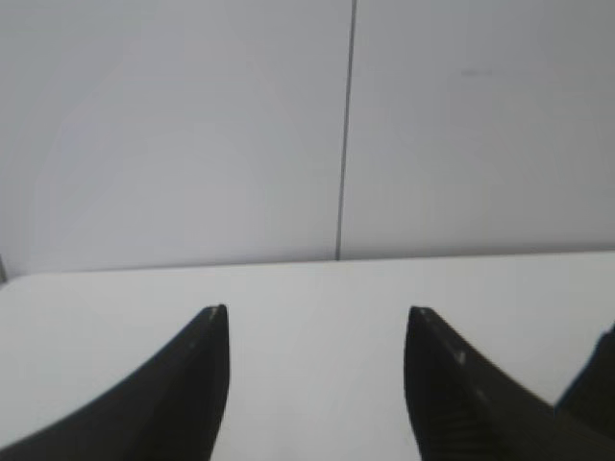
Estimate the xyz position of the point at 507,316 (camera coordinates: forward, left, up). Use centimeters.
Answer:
(47.0, -19.8, -10.1)

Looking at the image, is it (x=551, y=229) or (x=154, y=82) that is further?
(x=551, y=229)

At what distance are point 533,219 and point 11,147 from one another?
59.2 cm

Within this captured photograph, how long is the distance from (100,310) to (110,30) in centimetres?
27.6

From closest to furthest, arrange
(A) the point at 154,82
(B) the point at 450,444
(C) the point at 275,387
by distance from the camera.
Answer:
(B) the point at 450,444
(C) the point at 275,387
(A) the point at 154,82

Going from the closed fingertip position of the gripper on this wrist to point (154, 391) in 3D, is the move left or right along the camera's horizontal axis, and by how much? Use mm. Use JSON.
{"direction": "left", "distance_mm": 28}

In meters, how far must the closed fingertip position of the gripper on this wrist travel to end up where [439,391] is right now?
0.04

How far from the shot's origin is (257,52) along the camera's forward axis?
1.528ft

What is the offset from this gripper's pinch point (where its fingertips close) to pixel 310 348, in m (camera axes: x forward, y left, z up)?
(0.315, -0.001, -0.091)

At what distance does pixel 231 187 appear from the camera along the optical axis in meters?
0.53

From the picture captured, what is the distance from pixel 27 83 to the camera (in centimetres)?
46.1

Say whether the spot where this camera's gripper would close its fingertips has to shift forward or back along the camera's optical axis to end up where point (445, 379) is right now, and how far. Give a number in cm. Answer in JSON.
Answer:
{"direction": "back", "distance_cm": 3.1}

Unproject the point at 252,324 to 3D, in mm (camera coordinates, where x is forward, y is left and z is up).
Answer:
(466, 54, -108)

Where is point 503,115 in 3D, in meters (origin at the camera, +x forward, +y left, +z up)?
(0.518, -0.213, 0.108)

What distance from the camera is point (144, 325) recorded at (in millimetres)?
466

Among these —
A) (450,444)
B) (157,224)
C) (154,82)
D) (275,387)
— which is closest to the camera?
(450,444)

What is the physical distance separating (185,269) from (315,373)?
21.9cm

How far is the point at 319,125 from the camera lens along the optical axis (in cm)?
50.6

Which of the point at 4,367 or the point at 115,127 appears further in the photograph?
the point at 115,127

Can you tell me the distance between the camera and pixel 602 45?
48.6cm

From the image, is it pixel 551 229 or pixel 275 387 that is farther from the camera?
pixel 551 229

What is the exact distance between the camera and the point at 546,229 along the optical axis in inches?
23.12

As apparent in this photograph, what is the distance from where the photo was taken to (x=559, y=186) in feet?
1.84

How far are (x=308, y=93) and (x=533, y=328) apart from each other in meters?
0.32

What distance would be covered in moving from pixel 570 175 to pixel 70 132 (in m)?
0.55

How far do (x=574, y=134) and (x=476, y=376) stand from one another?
21.08 inches

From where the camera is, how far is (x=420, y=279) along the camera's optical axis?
526 millimetres
